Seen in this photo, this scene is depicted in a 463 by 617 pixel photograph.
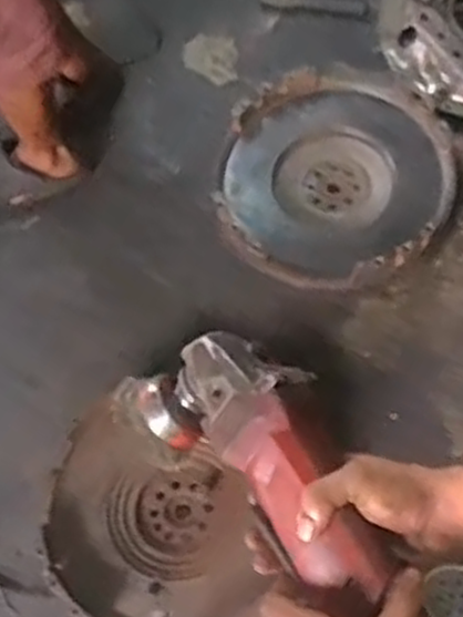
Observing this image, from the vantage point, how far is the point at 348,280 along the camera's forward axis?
1.620m

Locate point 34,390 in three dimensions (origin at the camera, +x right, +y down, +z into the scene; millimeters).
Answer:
(-360, 157, 1587)

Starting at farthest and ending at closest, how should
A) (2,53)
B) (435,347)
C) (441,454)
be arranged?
(435,347)
(441,454)
(2,53)

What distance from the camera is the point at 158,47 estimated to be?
2119 mm

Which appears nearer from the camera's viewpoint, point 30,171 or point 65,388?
point 65,388

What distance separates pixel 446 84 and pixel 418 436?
31.08 inches

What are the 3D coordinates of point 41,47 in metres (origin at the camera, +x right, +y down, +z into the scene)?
(-0.285, -0.394, 1.376)

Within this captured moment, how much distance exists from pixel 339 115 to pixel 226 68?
12.28 inches

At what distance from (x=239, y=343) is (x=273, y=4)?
163.9 cm

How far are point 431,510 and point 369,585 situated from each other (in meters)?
0.063

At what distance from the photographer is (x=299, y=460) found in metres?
0.552

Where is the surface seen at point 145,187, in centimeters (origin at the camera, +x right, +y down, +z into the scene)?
(-18.0, -25.6, 189.0)

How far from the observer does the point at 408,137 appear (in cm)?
182.8

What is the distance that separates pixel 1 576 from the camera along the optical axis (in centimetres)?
151.7

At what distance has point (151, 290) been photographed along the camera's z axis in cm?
184.1

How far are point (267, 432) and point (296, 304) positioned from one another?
3.901 feet

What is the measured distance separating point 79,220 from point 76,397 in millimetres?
447

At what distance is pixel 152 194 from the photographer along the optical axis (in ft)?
6.184

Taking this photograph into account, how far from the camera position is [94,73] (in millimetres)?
1963

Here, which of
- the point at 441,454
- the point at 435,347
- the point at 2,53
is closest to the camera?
the point at 2,53

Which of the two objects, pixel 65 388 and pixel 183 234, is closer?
pixel 65 388

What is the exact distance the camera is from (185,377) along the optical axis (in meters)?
0.608
